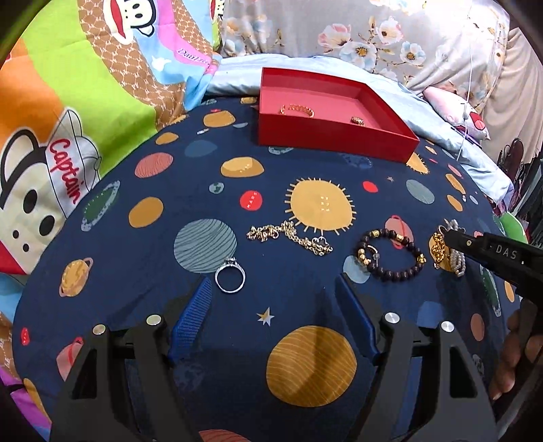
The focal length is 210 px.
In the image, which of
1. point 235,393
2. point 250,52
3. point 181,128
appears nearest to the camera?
point 235,393

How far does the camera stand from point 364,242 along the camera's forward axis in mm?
153

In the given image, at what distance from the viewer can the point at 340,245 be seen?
16.0 centimetres

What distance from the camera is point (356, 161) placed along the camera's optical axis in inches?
10.02

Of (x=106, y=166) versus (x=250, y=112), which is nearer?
(x=106, y=166)

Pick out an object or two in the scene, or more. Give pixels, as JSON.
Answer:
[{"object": "silver ring", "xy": [230, 277]}]

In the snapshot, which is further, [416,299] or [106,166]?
[106,166]

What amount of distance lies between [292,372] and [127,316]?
0.108 m

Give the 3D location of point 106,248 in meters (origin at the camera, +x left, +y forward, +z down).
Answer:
(0.137, 0.132, 0.023)

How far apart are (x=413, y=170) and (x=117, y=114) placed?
1.468 feet

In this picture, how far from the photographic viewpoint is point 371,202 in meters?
0.202

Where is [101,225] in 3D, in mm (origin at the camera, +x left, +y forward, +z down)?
(159, 146, 4)

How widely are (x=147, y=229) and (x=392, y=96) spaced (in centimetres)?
100.5

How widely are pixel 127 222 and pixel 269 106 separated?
297 millimetres

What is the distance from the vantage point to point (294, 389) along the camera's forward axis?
0.287 feet

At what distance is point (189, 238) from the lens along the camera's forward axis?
15.0 centimetres

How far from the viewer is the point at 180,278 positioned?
5.01 inches

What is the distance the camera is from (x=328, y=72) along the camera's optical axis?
773mm
